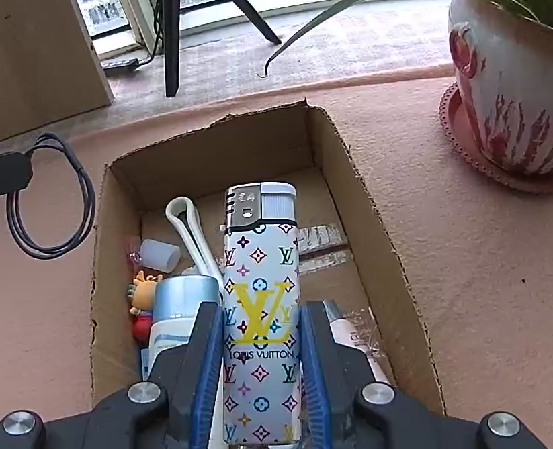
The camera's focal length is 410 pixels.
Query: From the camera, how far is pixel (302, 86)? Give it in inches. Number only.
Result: 15.9
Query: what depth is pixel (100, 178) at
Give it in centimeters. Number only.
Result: 37.9
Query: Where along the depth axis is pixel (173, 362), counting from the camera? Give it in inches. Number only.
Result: 3.7
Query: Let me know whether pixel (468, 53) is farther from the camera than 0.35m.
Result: No.
